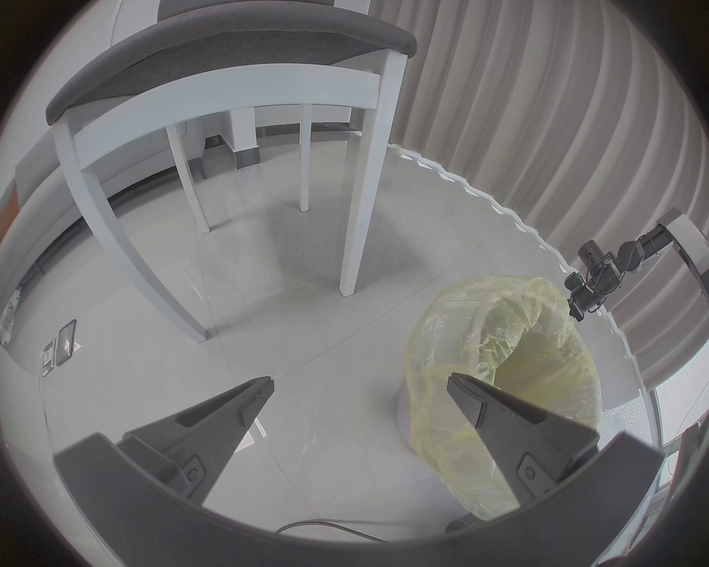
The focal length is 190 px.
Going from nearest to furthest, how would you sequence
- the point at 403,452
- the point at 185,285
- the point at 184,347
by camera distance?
the point at 403,452, the point at 184,347, the point at 185,285

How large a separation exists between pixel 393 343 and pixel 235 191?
2.732 ft

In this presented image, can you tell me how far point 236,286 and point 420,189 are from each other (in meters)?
0.95

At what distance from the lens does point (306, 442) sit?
25.4 centimetres

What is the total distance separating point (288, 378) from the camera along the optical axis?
0.32 metres

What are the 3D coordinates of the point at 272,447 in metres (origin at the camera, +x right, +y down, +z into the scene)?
(-0.133, 0.267, 0.236)

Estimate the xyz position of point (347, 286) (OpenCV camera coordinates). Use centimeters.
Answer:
(-1.5, 0.4, 41.5)

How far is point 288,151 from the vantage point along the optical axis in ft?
3.49

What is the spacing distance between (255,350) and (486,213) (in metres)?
1.23

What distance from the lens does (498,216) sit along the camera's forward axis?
0.94 metres

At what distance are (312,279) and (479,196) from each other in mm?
1271

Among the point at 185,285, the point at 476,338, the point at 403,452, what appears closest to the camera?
the point at 476,338

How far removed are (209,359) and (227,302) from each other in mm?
134

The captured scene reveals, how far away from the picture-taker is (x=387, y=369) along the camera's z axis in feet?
1.16

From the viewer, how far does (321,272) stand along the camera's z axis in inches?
18.74

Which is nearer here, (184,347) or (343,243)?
(184,347)

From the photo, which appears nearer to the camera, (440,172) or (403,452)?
(403,452)

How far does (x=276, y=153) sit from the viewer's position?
102.3 centimetres

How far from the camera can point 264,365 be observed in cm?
32.3

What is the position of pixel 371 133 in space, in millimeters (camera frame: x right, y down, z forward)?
(20, -178, 189)

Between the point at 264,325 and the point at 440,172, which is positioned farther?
the point at 440,172

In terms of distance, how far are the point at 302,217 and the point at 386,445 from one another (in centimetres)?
64.8

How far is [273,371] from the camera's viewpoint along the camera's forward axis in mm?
319
